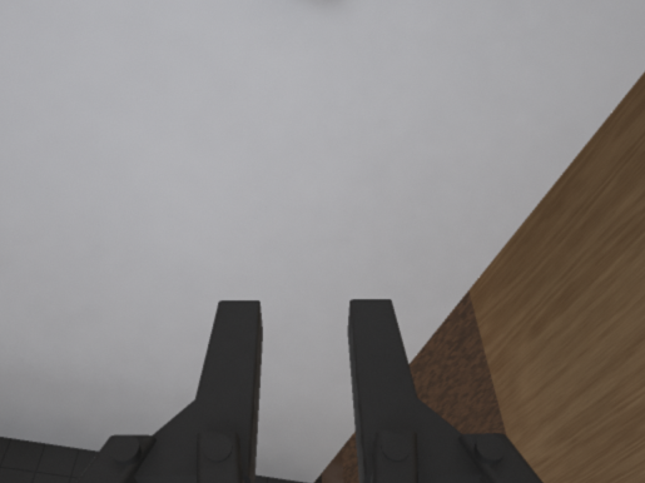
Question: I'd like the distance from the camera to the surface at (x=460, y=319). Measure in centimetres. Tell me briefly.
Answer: Somewhere near 178.5 cm.

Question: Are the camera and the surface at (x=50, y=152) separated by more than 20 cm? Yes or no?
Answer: Yes.

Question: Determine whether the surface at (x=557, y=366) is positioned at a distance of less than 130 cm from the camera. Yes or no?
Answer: Yes.

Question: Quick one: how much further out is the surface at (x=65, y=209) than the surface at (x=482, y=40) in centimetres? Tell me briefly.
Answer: Looks like 7.8 cm.

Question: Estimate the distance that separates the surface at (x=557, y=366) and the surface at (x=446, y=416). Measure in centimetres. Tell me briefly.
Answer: roughly 147.8 cm

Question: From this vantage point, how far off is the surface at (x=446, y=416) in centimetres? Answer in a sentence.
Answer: It's roughly 219.8 cm from the lens.

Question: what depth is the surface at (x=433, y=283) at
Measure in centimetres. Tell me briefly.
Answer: Estimated at 44.8 cm.

